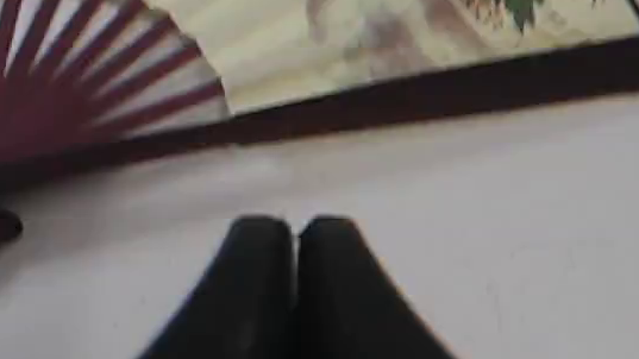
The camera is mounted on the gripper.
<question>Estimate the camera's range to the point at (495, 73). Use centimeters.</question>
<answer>46.1 centimetres</answer>
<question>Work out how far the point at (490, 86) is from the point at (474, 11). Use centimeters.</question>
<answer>3.8 centimetres</answer>
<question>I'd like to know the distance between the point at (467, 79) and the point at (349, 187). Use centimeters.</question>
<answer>7.1 centimetres</answer>
